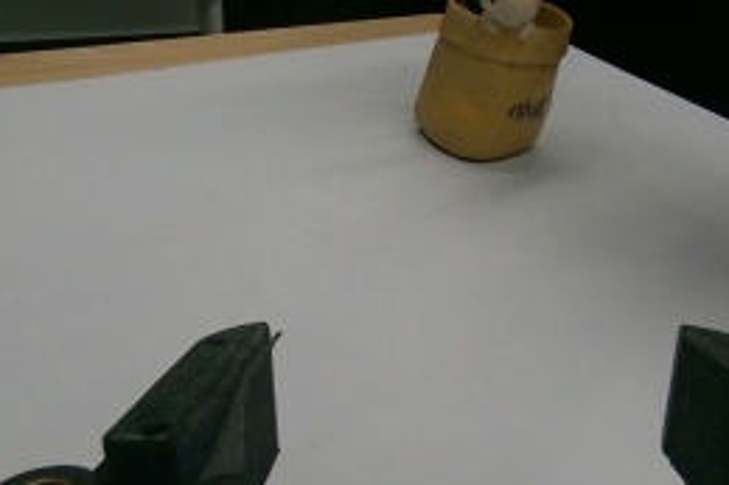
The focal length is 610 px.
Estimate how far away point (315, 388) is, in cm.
22.3
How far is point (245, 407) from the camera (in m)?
0.08
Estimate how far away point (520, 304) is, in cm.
28.2
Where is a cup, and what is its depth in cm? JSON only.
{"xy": [492, 96], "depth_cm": 34.7}
